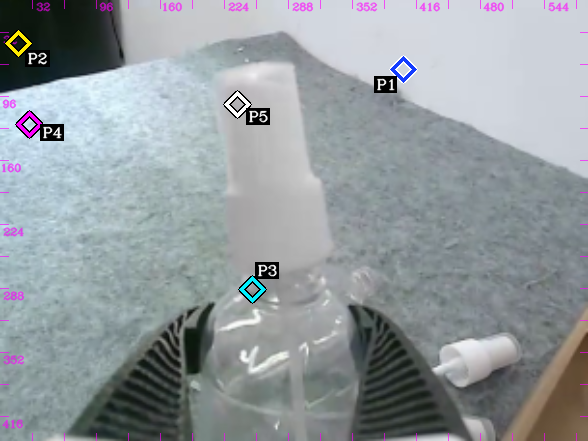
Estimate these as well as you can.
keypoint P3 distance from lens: 11.9 cm.
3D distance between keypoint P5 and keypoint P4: 46.1 cm.
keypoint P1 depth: 63.3 cm.
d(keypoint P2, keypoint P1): 96.6 cm.
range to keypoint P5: 10.5 cm.
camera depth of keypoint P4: 47.3 cm.
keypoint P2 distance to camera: 108.2 cm.
